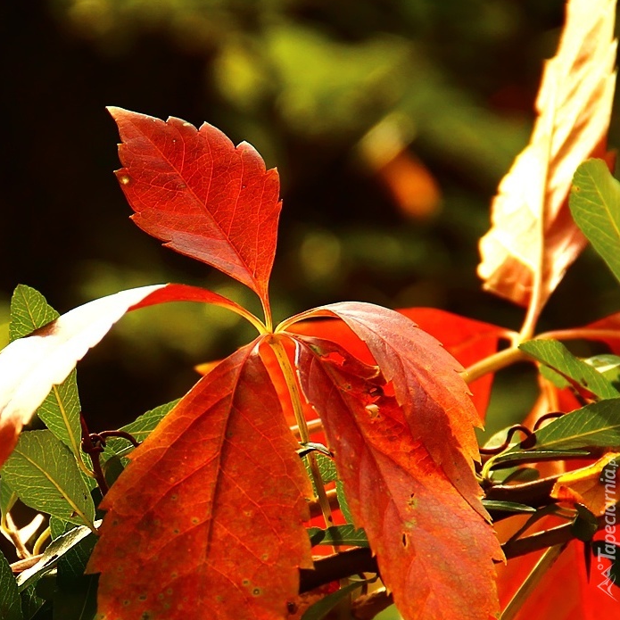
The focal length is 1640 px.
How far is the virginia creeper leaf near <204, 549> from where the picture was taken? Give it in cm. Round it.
33 centimetres.

